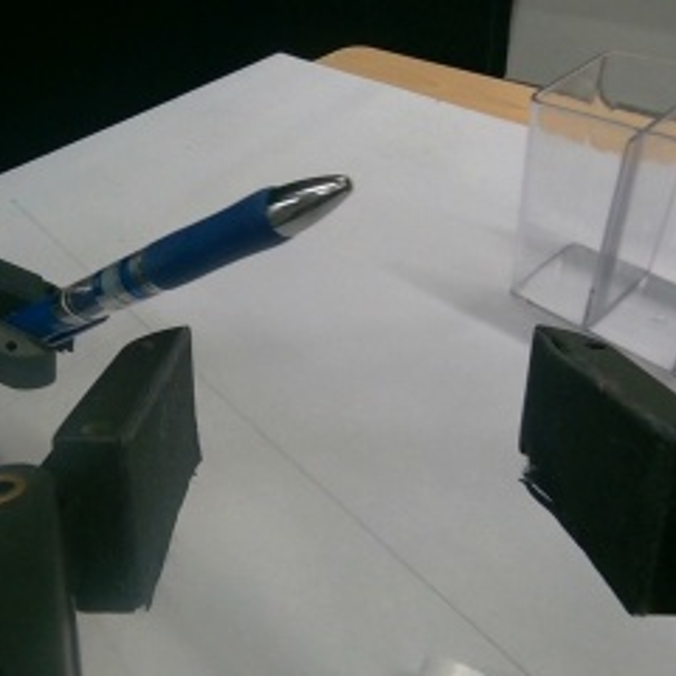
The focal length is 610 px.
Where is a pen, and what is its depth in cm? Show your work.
Position in the image: (254, 223)
Opposite edges: (171, 236), (192, 279)
Apparent size = √((192 - 171)² + (279 - 236)²) = 48 px
Real size ≈ 1.0 cm
Distance from the camera = focal length × real size / apparent size = 610 × 1.0 / 48 = 12.7 cm
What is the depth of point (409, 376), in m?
0.28
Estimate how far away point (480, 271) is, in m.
0.32
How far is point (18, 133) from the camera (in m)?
1.09
